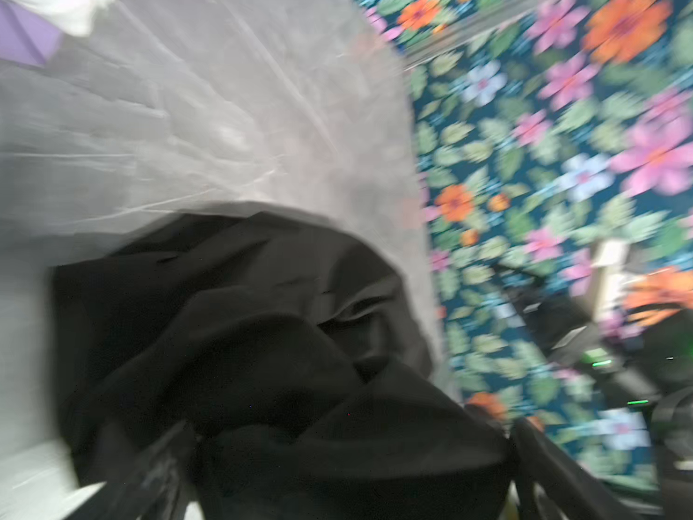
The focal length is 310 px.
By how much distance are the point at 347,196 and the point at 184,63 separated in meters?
0.26

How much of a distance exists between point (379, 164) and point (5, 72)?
1.601 feet

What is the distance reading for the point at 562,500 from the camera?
2.82 inches

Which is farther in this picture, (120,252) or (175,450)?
(120,252)

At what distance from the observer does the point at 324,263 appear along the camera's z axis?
1.018 feet

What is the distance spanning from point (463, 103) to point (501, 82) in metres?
0.09

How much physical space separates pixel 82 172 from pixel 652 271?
859 millimetres

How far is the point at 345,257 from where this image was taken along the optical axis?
332 millimetres

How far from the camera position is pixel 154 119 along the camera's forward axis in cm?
25.7

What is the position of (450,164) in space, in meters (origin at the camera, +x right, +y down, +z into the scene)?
(0.270, -0.232, 0.797)

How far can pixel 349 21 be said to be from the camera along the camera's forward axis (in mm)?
578

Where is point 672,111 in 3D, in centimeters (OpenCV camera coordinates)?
(60.3, -25.6, 55.3)

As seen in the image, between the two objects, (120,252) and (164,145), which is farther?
(164,145)

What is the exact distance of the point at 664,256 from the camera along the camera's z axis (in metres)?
0.57

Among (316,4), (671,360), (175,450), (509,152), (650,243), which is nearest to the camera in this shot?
(175,450)

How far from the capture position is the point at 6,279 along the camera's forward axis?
178mm

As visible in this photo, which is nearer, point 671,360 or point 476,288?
point 671,360

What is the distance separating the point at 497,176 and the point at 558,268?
239mm

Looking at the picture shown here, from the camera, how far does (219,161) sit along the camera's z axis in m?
0.30

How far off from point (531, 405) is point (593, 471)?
16.0 centimetres

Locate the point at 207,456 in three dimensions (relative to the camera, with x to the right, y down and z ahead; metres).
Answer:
(-0.040, 0.053, 0.093)

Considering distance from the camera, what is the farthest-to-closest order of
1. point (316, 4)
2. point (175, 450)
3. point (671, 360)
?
point (316, 4)
point (671, 360)
point (175, 450)

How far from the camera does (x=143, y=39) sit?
0.26 m
